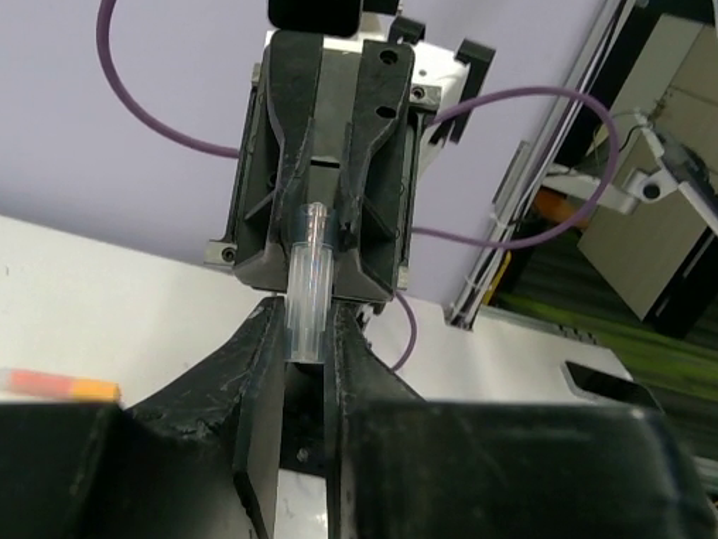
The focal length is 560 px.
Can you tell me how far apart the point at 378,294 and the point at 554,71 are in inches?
25.69

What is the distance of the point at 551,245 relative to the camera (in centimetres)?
387.8

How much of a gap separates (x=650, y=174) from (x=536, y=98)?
0.21m

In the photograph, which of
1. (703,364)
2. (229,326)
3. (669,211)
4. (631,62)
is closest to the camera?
(229,326)

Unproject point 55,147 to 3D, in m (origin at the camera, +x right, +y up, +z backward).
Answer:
(-0.430, 0.172, -0.755)

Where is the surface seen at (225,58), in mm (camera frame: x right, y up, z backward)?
(-175, 276, -709)

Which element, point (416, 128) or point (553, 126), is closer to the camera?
point (416, 128)

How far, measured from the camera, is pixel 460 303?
89.8 centimetres

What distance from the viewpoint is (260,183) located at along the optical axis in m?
0.21

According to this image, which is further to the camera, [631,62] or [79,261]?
[631,62]

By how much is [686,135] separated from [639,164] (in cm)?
289.5

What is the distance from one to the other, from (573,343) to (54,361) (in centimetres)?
81.1

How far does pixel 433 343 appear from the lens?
845mm

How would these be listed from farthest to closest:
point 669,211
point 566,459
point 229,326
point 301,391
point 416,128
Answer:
point 669,211 > point 229,326 > point 301,391 > point 416,128 > point 566,459

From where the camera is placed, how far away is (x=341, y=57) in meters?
0.23

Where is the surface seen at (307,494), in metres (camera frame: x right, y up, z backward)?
(-0.050, -0.217, -0.540)

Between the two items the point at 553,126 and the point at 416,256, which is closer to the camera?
the point at 553,126

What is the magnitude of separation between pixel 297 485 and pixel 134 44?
57.3 cm

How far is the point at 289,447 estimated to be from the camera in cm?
56.8

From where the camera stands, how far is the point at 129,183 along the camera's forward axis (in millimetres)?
788

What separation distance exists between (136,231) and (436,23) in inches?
20.52

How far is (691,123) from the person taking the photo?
3237 mm

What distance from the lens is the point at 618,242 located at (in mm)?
3599
